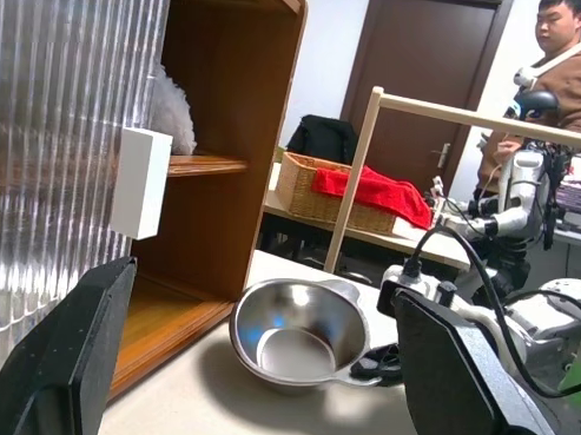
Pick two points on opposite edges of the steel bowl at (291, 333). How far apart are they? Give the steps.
Real size ≈ 12.9 cm
Edges: (231, 336), (368, 330)
Size in pixels = √((368 − 231)² + (336 − 330)²) = 137 px
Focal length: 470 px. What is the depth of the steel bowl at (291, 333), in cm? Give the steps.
Distance from the camera = focal length × real size / size in pixels = 470 × 12.9 / 137 = 44.3 cm
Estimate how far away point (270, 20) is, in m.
0.432
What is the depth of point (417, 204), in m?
1.117
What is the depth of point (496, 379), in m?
0.077
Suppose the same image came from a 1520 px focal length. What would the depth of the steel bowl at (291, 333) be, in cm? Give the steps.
Distance from the camera = focal length × real size / size in pixels = 1520 × 12.9 / 137 = 143.1 cm
